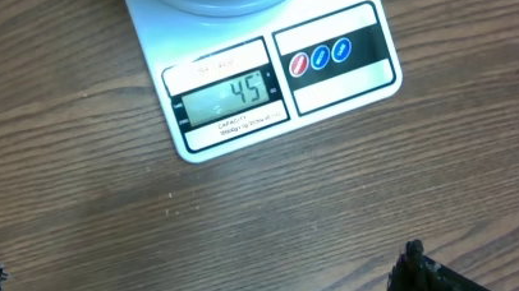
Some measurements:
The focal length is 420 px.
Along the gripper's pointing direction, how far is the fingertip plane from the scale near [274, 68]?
17.8 cm.
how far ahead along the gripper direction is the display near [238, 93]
17.1 cm.
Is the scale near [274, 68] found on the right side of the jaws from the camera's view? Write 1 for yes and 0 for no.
1
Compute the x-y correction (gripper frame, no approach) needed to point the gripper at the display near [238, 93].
2.4 cm right; 2.5 cm down.
